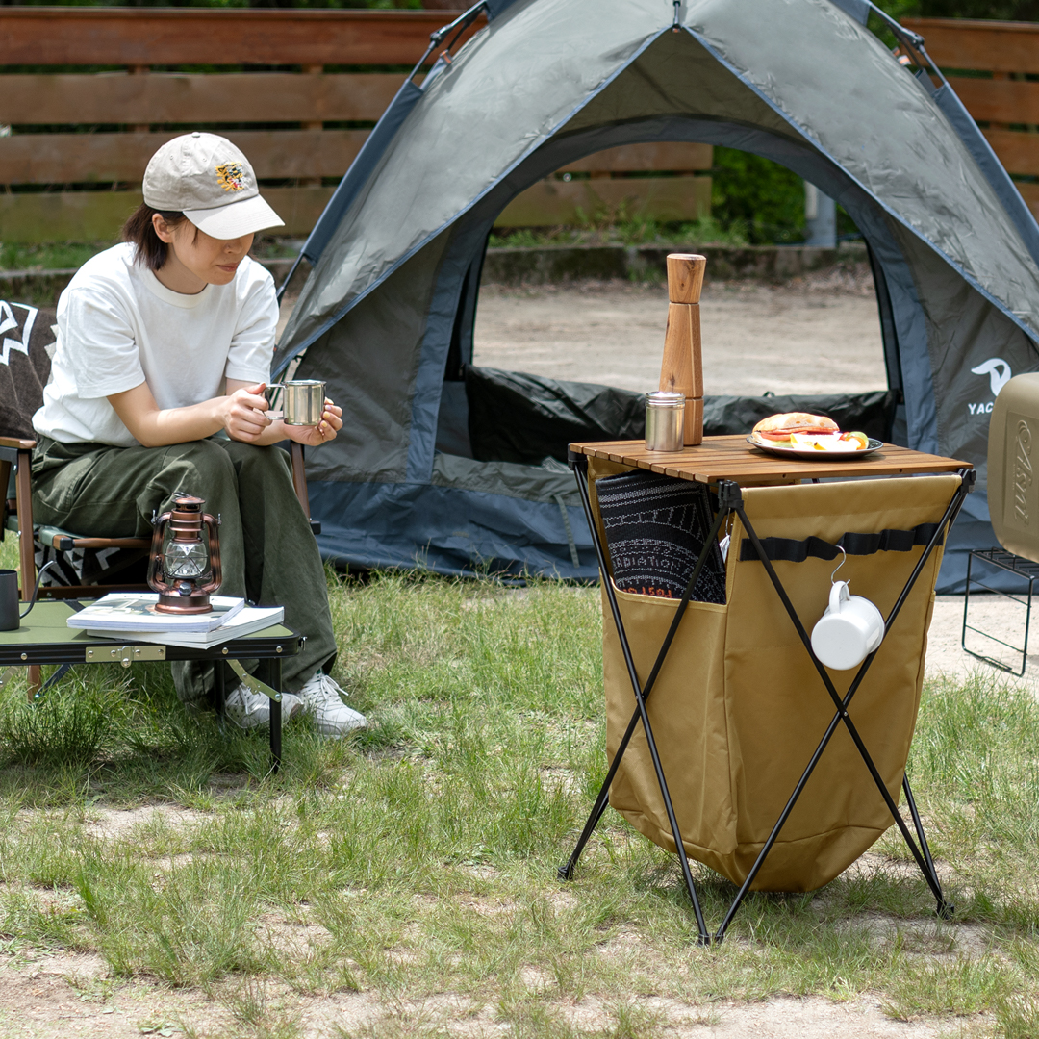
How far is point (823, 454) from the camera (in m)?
4.383
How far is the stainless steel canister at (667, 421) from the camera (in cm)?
439.8
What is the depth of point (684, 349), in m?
4.559
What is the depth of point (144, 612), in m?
5.281
